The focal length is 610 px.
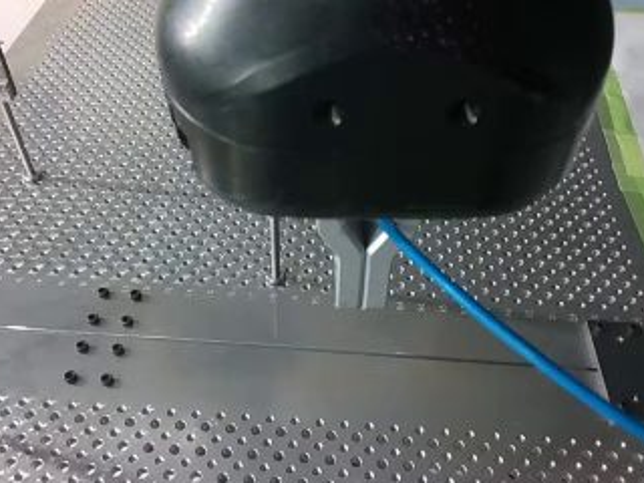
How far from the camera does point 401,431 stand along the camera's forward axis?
486 millimetres

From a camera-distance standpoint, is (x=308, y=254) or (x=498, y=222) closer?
(x=308, y=254)

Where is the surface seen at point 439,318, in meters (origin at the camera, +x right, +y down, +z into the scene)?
(0.109, 0.072, 0.564)

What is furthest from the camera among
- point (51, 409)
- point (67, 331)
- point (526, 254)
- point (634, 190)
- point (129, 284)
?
point (634, 190)

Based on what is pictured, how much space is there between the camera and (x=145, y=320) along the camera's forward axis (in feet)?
1.804

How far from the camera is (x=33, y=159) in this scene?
0.698 m

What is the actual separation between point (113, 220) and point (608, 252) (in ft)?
1.671

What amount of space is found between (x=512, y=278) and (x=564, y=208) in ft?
0.426

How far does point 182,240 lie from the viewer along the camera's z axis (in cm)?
61.9

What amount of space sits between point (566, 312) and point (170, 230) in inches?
15.59

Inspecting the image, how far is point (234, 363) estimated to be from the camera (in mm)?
523

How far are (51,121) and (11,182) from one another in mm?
112

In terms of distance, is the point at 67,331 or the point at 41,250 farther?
the point at 41,250

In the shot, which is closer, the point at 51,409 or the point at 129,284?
the point at 51,409

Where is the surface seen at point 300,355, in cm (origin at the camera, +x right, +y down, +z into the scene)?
(-1.8, 9.9, 53.1)

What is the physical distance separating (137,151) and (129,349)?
276 millimetres

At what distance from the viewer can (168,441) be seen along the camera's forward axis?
0.472 m

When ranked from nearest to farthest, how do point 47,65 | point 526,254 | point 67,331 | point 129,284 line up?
point 67,331
point 129,284
point 526,254
point 47,65

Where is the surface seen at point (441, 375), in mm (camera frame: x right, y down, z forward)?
(102, 115, 523)

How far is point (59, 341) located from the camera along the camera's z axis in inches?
20.93

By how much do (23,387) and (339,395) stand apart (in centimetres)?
26.0

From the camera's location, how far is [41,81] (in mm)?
804

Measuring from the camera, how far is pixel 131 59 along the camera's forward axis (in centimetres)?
85.1
